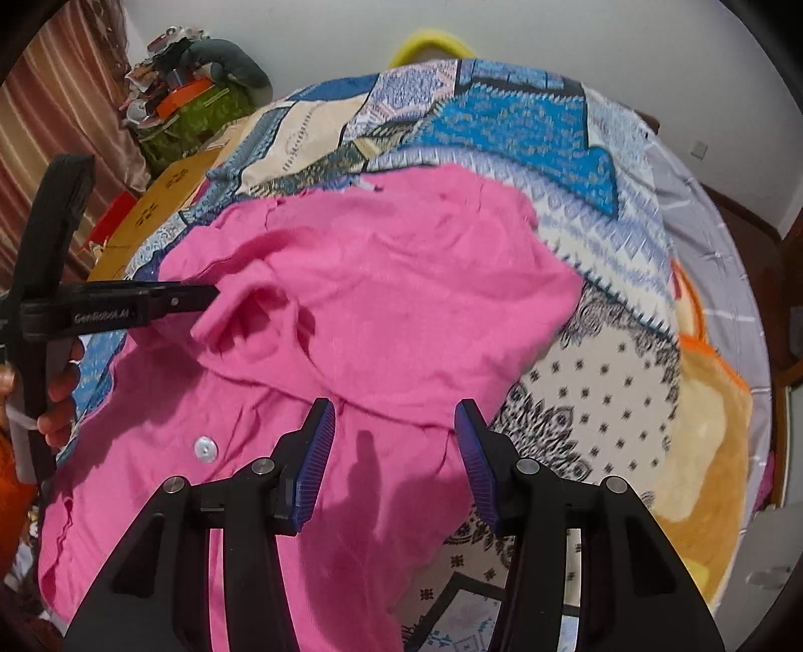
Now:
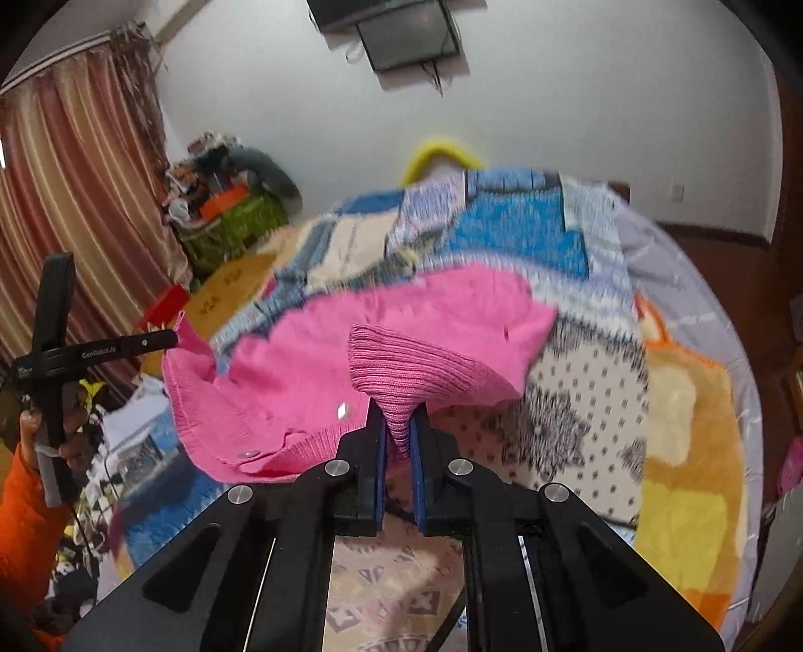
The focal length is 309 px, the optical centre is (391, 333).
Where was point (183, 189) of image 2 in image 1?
[143, 89]
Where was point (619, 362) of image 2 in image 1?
[650, 366]
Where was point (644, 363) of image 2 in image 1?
[678, 371]
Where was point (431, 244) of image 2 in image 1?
[399, 136]
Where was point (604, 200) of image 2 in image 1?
[635, 128]
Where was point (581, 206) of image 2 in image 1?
[608, 126]
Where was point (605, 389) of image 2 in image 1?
[623, 409]
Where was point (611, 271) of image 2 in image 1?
[645, 218]
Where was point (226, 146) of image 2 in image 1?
[188, 39]
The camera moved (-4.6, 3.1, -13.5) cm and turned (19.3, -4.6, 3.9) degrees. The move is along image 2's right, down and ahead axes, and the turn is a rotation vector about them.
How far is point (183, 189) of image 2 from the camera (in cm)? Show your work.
In image 1: (143, 89)
Lens distortion: too large to triangulate
Depth by eye: about 147.2 cm
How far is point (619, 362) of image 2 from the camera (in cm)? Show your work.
In image 1: (650, 366)
Lens distortion: too large to triangulate
Depth by eye: about 27.1 cm
